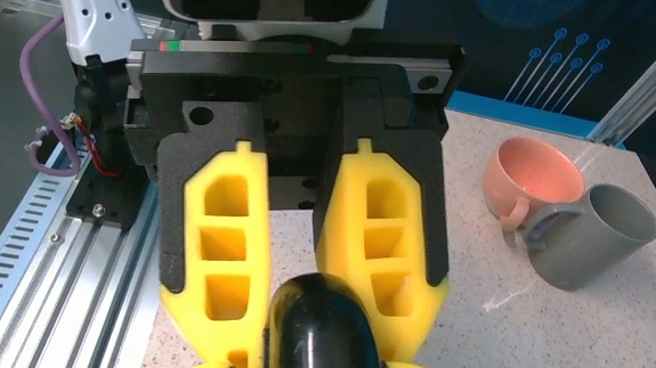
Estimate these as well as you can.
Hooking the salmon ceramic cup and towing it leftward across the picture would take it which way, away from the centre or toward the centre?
toward the centre
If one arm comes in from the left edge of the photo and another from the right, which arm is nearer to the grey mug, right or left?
right
